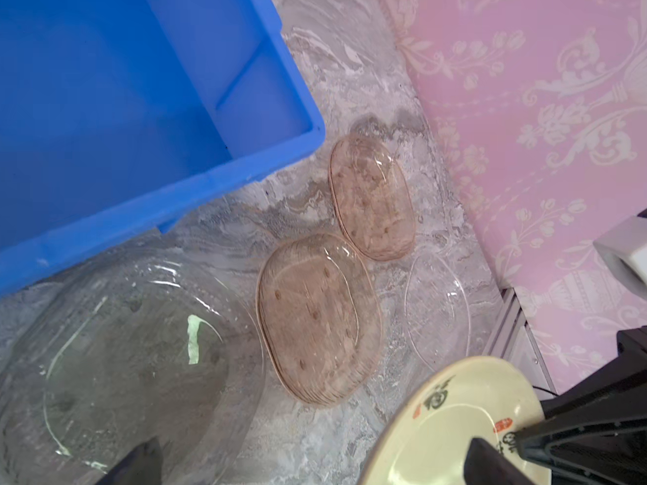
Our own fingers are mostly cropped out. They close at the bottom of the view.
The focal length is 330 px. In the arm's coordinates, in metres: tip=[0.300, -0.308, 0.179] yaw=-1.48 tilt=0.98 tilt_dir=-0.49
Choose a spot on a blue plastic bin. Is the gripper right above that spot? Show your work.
Blue plastic bin: at (150, 203)
Going straight down, the gripper lands at: (149, 414)
Gap right in the image ≈ -0.036 m
Gap up in the image ≈ 0.092 m
Image right, in the arm's axes = (cos(yaw), sin(yaw)) = (cos(-1.48), sin(-1.48)) = (0.091, -0.996)
Image up, in the arm's axes = (-sin(yaw), cos(yaw)) = (0.996, 0.091)
Move = gap right × image right + gap up × image up = -0.036 × (0.091, -0.996) + 0.092 × (0.996, 0.091) = (0.088, 0.044) m
Goal = tip + move = (0.300, -0.308) + (0.088, 0.044) = (0.388, -0.264) m
Distance to move = √(0.088² + 0.044²) = 0.098 m
Lined up (within 0.02 m)? 0.098 ≥ 0.02, so no
